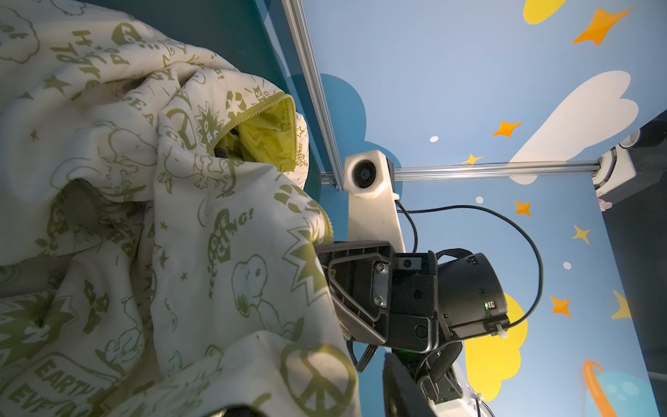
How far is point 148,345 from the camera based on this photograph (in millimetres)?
188

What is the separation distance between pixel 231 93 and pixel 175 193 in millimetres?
160

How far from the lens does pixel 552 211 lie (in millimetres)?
738

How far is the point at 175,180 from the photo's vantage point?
0.471ft

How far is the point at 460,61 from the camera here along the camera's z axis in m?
0.502

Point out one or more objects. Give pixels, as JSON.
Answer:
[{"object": "jacket", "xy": [188, 253]}]

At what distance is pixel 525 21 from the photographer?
0.429 meters

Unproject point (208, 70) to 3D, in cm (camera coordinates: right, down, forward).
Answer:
(-11.9, -14.8, 23.3)

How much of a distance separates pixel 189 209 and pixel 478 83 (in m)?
0.665

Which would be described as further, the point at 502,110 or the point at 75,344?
the point at 502,110

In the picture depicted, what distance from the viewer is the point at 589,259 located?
68.8cm

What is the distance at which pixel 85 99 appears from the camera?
146mm

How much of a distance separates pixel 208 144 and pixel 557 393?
0.966m

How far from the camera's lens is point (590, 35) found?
1.439 ft

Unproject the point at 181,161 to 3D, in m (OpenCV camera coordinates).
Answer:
(-0.089, -0.039, 0.142)

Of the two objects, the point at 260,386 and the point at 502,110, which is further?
the point at 502,110

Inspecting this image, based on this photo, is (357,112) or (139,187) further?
(357,112)

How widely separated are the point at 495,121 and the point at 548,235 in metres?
0.380
